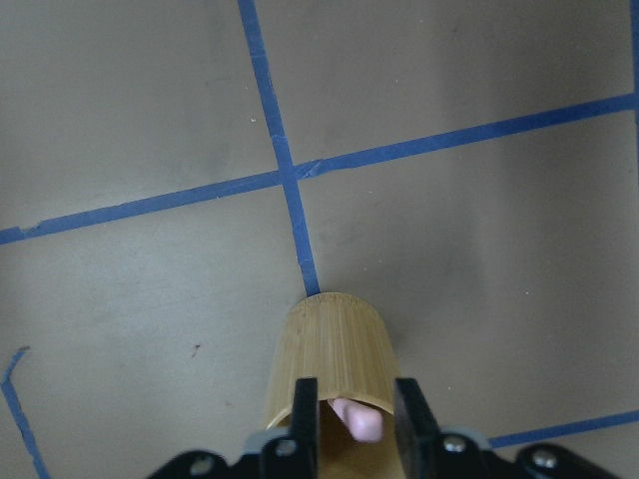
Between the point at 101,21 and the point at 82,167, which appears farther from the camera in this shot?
the point at 82,167

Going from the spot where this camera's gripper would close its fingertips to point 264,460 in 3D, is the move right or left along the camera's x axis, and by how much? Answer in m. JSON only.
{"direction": "left", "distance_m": 0.025}

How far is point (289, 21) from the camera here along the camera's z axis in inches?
11.23

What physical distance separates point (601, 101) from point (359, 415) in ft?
0.818

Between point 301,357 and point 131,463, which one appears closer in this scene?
point 301,357

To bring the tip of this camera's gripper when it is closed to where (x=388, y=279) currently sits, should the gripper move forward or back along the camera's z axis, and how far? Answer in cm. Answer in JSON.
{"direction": "forward", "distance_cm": 16.8}

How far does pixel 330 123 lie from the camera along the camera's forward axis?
30.1 cm

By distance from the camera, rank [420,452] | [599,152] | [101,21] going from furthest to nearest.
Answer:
[599,152]
[101,21]
[420,452]

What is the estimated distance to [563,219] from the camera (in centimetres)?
31.7

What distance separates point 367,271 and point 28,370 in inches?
10.41

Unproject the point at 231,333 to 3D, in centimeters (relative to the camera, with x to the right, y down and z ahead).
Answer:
(-6.6, 6.9, 33.9)

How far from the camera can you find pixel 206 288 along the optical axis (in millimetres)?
330

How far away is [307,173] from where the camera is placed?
1.014 feet

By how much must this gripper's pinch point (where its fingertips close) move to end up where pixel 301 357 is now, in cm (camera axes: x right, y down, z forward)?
(-2.3, 0.6, 9.0)

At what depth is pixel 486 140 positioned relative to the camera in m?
0.304

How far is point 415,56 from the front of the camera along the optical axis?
290 mm

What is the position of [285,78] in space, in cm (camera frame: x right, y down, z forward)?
(-2.3, -10.2, 29.4)

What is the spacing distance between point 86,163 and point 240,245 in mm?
114

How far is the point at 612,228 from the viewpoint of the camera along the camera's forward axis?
0.319 metres

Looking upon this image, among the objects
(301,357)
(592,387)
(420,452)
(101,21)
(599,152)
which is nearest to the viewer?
(420,452)

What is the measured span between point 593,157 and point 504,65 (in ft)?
0.283

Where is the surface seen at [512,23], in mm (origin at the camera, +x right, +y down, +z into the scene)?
(118, -133, 286)

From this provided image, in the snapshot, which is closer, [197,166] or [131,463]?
[197,166]

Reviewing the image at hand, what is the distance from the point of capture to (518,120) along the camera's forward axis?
0.300 metres

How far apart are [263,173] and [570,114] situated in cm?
20.3

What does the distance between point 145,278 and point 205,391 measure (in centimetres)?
9.7

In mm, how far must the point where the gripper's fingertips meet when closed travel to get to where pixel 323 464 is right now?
132
